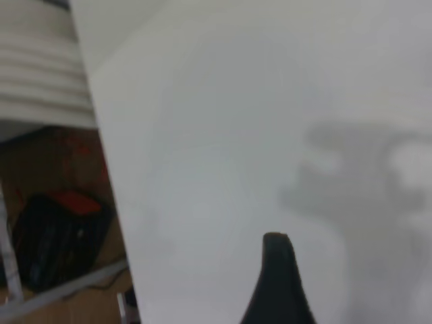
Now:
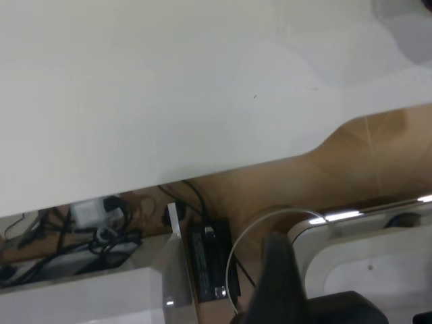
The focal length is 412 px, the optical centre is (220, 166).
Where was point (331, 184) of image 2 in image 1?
out of view
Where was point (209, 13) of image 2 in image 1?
[350, 227]
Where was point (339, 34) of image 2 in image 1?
out of view
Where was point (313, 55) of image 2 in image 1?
out of view
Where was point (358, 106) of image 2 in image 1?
out of view
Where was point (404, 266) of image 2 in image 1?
out of view
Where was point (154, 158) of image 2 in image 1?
out of view
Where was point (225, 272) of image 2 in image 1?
out of view
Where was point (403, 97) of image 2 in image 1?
out of view
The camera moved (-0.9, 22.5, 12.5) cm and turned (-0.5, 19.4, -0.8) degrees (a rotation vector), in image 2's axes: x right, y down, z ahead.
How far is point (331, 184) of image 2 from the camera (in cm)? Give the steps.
Same point in image 1: out of view, so can't triangulate
Depth by eye ≈ 113.7 cm
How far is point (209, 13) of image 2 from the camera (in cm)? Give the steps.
Same point in image 1: (350, 227)
Lens distortion: small
With the camera's turn undone = (350, 227) rotated by (0.5, -19.4, 0.8) degrees = (206, 221)
Disparity in y = 221 - 13 = 208 px
Pixels from centre = 221 - 166 = 55 px
Depth = (focal length × move down - pixels from centre × move ahead) / disparity = (412 × 22.5 - 55 × 12.5) / 208 = (9270 - 687.5) / 208 = 8582.5 / 208 = 41.3 cm
